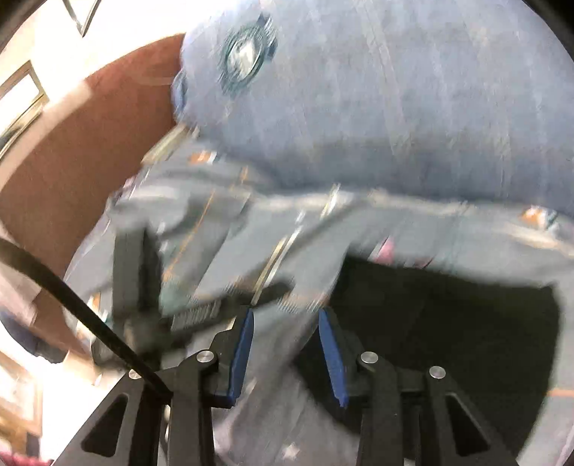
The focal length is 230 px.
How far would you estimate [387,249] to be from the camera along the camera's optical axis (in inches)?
9.92

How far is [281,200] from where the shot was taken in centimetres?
42.2

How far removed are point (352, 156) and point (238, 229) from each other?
0.752 ft

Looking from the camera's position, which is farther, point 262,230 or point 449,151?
point 262,230

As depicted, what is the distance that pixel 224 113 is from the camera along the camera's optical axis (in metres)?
0.424

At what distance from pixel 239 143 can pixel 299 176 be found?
0.474 feet

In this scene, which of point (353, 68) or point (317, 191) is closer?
point (353, 68)

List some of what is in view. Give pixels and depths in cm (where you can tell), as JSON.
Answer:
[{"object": "black pants", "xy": [458, 331]}, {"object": "grey patterned bedspread", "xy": [458, 233], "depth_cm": 22.5}, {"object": "brown headboard", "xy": [81, 150]}]

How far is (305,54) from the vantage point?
0.285 m

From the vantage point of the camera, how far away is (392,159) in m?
0.307

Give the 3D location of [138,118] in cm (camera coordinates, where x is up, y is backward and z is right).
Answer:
(32.3, -48.1, -39.9)

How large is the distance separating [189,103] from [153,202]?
28.3 cm

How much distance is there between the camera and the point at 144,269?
0.496 ft

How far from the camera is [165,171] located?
43.0 cm

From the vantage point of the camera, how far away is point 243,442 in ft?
0.496

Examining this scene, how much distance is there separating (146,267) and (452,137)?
37.7 centimetres

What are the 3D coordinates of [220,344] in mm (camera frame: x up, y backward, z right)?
(-45, -83, -27)

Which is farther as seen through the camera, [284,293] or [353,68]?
[353,68]
